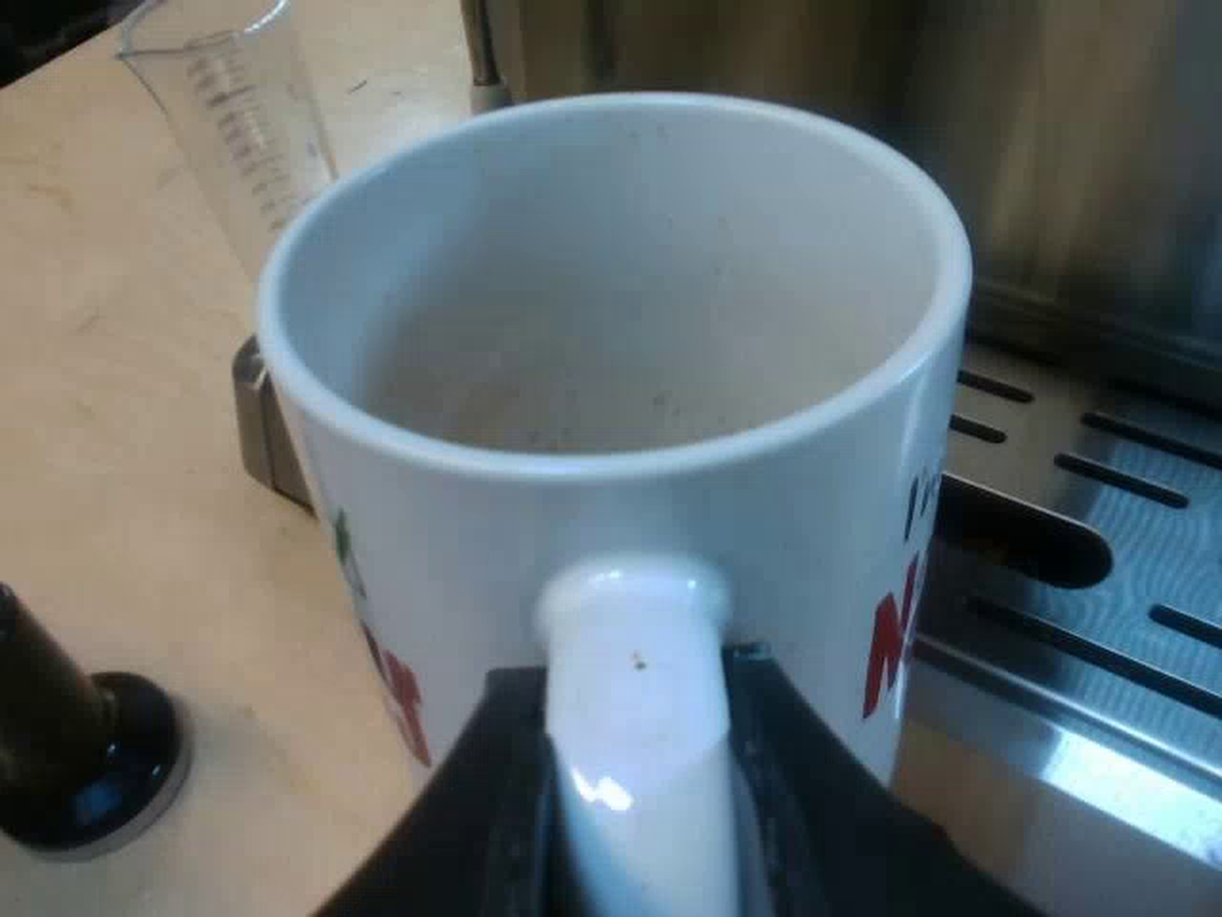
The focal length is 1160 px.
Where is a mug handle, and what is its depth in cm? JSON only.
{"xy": [631, 621], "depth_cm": 10.6}
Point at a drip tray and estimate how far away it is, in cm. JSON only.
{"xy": [1066, 650], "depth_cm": 23.7}
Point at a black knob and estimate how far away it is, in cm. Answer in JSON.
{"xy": [96, 755], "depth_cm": 29.4}
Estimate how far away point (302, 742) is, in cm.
31.1
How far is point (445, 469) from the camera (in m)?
0.110
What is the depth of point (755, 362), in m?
0.179
